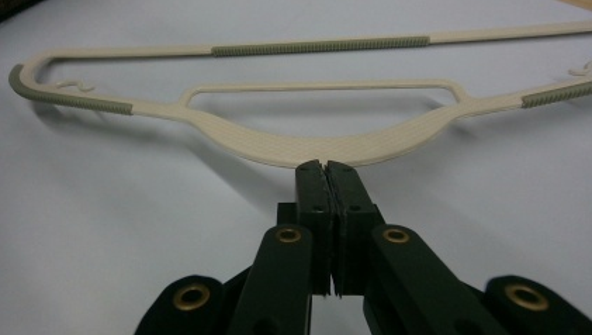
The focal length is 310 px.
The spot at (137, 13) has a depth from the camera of 0.252 m.
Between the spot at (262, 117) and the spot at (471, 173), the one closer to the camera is the spot at (471, 173).
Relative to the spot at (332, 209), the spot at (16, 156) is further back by 0.106 m.
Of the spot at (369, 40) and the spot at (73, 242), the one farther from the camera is the spot at (369, 40).
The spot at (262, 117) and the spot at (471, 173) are 0.119 m apart.
